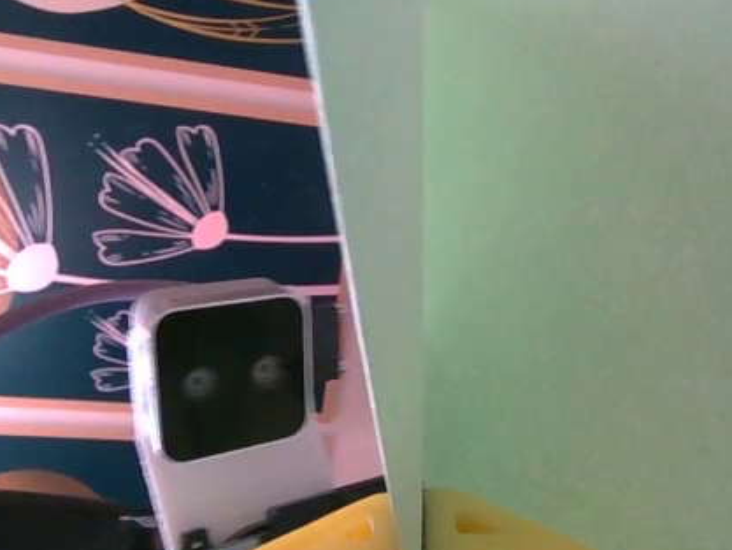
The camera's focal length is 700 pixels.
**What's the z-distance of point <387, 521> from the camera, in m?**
0.082m or so.

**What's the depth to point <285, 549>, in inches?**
Its depth is about 3.0in.

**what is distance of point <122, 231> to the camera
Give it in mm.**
683mm, roughly.

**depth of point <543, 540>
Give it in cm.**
It's roughly 7.4cm from the lens.

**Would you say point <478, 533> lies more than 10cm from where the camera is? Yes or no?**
No.

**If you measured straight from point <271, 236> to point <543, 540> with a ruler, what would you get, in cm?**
The distance is about 64.3cm.

